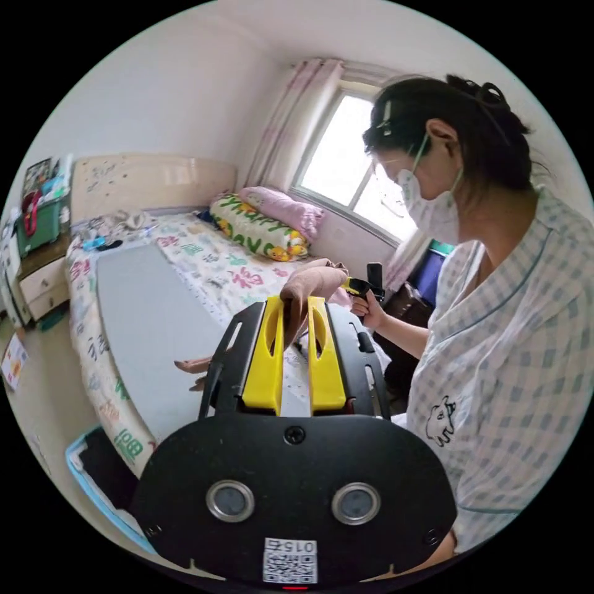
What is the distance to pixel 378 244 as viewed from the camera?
1.668m

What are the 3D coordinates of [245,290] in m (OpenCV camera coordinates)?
(-0.319, -0.082, 1.032)

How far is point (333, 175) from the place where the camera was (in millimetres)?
1712

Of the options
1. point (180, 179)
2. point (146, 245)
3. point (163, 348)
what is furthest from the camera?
point (180, 179)

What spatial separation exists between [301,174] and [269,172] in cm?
41.4

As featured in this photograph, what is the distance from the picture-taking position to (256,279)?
1167mm

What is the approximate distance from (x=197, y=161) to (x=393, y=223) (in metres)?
2.278

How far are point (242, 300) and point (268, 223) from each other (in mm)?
851

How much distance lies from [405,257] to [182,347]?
175.7 centimetres

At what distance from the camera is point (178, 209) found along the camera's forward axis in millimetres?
1483

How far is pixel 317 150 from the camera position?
5.313 ft

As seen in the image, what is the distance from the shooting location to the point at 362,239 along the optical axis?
1.726m

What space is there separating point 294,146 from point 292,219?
0.875m

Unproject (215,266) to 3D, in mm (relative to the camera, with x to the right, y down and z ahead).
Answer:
(-561, -252, 1081)

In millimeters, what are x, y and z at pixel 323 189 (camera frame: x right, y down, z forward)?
(304, -1388, 1851)

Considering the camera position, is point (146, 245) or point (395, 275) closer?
point (146, 245)

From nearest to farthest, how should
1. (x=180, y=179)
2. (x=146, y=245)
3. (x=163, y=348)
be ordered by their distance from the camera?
(x=163, y=348) → (x=146, y=245) → (x=180, y=179)

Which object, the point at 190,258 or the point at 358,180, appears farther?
the point at 358,180

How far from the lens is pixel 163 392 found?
0.434 m

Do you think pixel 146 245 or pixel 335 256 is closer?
pixel 146 245

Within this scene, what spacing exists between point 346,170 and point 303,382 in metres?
2.140

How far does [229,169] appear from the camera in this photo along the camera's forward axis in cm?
172.6

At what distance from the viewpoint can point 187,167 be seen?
129.5 centimetres
